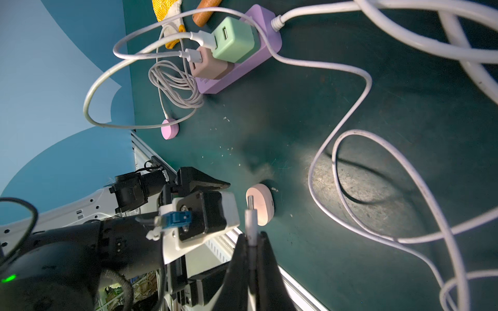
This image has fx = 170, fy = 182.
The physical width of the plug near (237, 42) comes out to 5.4 cm.
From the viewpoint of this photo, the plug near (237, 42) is 19.0 cm away.
